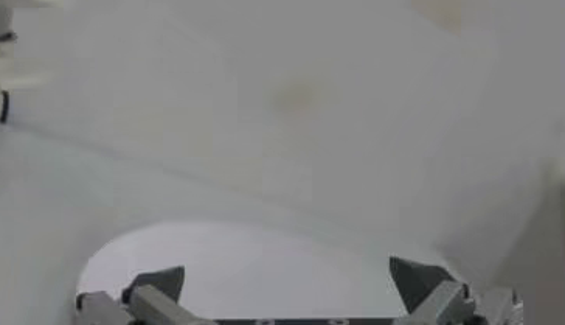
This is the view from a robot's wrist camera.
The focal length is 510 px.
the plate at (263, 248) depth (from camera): 488 mm
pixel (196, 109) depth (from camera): 674 mm
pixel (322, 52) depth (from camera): 670 mm
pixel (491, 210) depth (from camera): 739 mm
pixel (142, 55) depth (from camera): 654 mm
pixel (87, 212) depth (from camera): 488 mm
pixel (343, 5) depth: 659 mm
